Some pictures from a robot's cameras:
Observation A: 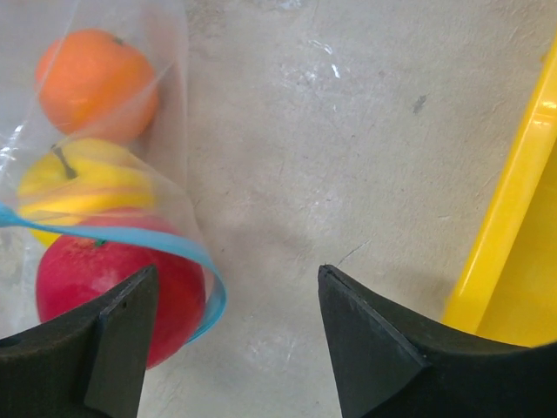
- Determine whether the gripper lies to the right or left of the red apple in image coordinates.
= right
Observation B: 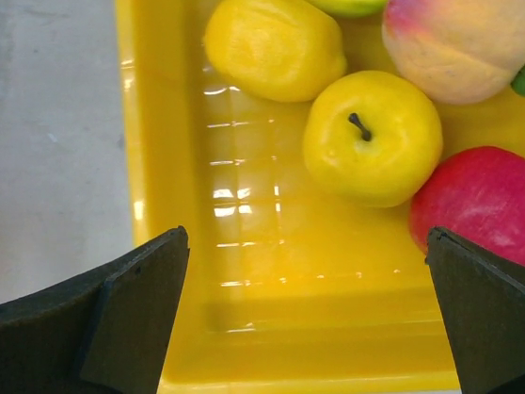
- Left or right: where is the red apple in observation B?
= right
